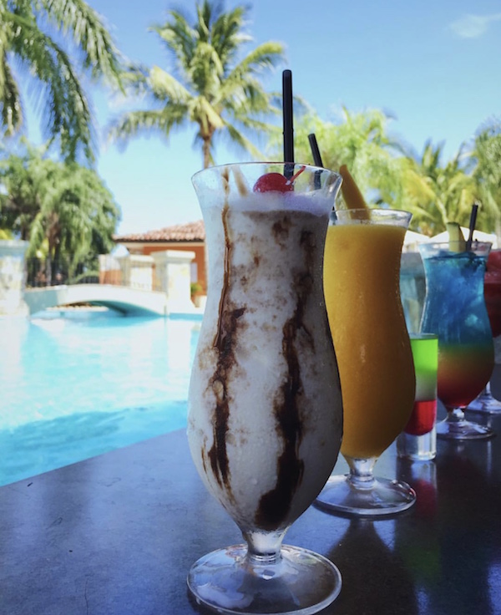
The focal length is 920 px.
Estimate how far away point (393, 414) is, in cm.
57.7
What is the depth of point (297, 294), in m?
0.493
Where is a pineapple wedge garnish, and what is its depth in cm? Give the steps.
Position in the image: (353, 195)
Edge pixels: (341, 165), (364, 219)
Size in the image = sqrt((364 - 341)^2 + (219 - 165)^2) = 59 px
True size ≈ 4.0 cm
Depth = focal length * true size / size in the image = 920 * 4.0 / 59 = 62.4 cm
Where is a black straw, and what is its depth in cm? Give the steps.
Position in the image: (288, 123)
Edge pixels: (286, 70), (289, 179)
Size in the image = sqrt((289 - 286)^2 + (179 - 70)^2) = 109 px
True size ≈ 6.2 cm
Depth = focal length * true size / size in the image = 920 * 6.2 / 109 = 52.3 cm
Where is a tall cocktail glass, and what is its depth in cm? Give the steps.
Position in the image: (368, 354)
Edge pixels: (366, 211), (371, 515)
Size in the image = sqrt((371 - 366)^2 + (515 - 211)^2) = 304 px
True size ≈ 19.4 cm
Depth = focal length * true size / size in the image = 920 * 19.4 / 304 = 58.7 cm
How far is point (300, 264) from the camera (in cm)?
49.7
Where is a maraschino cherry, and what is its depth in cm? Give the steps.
Position in the image: (275, 182)
Edge pixels: (252, 189), (304, 169)
Size in the image = sqrt((304 - 252)^2 + (189 - 169)^2) = 56 px
True size ≈ 2.9 cm
Depth = focal length * true size / size in the image = 920 * 2.9 / 56 = 47.6 cm
